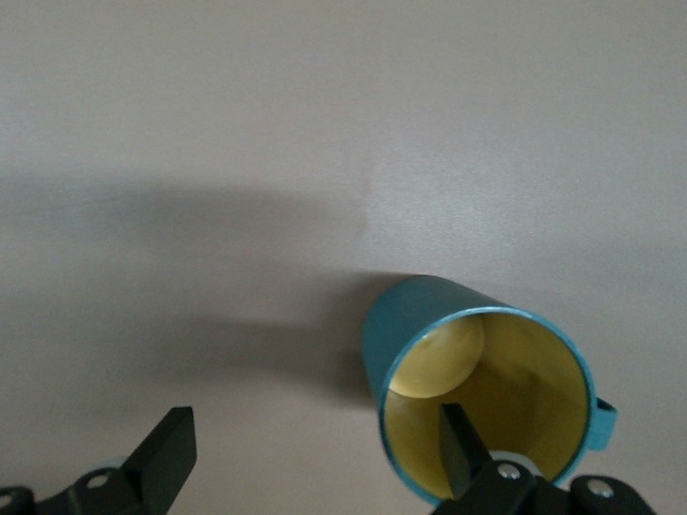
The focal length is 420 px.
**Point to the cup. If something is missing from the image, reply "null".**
(x=483, y=398)

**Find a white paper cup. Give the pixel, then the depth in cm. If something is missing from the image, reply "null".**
null

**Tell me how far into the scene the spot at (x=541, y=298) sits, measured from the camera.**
I'd estimate 24.9 cm.

